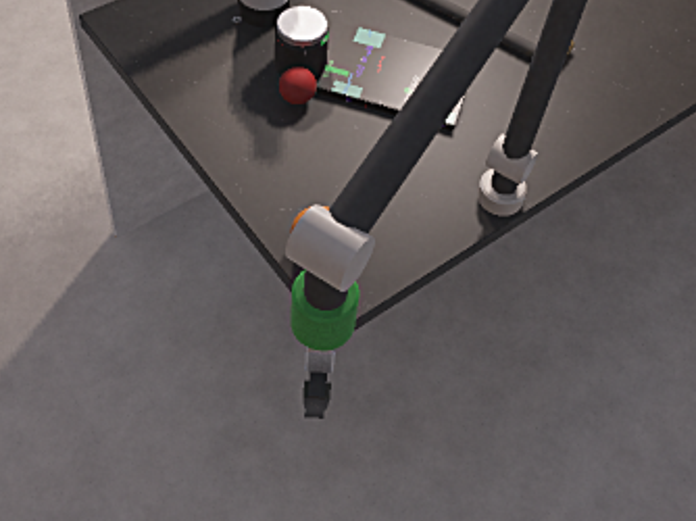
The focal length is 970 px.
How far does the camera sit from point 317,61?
4.970 ft

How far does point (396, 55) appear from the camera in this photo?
1.573 m

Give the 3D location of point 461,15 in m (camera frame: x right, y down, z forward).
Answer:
(0.196, -0.420, 1.629)

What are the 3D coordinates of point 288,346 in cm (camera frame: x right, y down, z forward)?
(-12.2, 17.4, 203.6)

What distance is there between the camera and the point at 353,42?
1.582 meters

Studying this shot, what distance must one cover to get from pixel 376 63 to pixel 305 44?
14.1 centimetres

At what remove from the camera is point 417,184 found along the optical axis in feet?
4.758

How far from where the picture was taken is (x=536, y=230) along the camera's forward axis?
2238 mm

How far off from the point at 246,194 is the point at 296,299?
22.35 inches

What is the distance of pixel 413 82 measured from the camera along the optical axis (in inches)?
60.71

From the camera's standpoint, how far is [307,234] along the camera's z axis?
802 millimetres

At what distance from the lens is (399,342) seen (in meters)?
2.058
